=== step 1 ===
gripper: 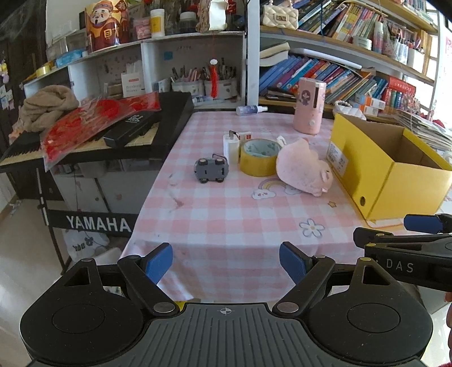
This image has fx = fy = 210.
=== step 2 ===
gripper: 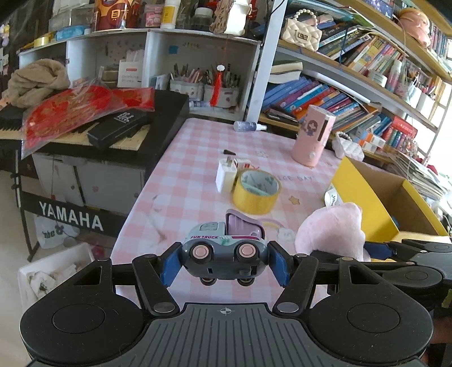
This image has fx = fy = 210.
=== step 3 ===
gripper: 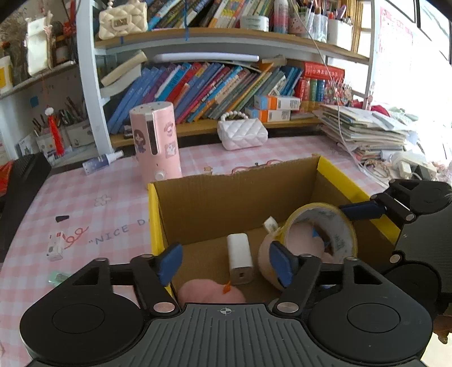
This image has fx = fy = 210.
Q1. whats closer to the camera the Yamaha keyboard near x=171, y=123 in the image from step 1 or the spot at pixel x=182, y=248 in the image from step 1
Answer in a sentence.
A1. The spot at pixel x=182, y=248 in the image from step 1 is nearer the lens.

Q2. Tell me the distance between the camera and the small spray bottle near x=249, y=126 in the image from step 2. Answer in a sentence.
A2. Its depth is about 64.8 cm.

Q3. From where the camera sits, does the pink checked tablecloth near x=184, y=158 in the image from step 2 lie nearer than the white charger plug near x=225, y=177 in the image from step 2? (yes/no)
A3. no

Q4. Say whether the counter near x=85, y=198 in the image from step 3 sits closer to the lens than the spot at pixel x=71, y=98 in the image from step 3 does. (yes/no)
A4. yes

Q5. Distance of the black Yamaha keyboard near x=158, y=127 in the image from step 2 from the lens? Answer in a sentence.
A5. I'd say 50.2 cm.

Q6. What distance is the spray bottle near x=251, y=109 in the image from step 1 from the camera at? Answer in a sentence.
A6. The depth is 67.6 cm.

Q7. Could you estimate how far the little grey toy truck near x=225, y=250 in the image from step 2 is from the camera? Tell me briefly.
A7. Around 12.2 cm.

